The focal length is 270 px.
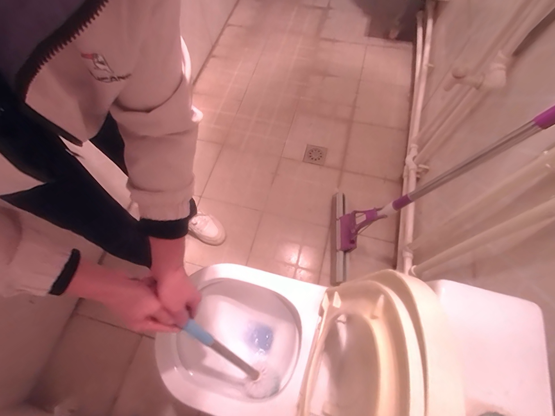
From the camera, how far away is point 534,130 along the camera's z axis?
0.49 meters

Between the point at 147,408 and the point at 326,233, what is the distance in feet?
3.01

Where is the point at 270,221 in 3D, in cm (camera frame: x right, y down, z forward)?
(-3.1, 6.0, 121.2)

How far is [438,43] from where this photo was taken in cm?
125.8

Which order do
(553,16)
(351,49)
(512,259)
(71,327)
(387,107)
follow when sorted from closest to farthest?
(512,259) < (553,16) < (71,327) < (387,107) < (351,49)

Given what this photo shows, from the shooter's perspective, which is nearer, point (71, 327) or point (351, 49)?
point (71, 327)

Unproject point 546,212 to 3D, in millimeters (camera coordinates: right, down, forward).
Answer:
(464, 7, 466)

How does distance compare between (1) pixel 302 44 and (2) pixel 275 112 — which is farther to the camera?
(1) pixel 302 44

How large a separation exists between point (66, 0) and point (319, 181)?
1141 mm

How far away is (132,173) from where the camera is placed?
39.8 centimetres

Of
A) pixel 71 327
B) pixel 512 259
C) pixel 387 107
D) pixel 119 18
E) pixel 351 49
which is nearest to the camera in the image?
pixel 119 18

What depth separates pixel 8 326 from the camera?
0.83m

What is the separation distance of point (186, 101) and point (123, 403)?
110.9 centimetres

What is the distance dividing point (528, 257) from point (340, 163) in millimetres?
846

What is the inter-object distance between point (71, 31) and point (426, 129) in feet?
4.15

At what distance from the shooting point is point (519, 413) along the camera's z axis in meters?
0.32

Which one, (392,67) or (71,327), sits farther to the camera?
(392,67)

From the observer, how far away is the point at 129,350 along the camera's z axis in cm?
104.8

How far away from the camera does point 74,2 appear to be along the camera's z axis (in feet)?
0.53

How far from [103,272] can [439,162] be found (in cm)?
109.1

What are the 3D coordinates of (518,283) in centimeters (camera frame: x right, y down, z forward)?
(45.8, 14.3, 51.6)

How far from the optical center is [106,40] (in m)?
0.22

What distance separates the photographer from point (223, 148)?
1.36 metres
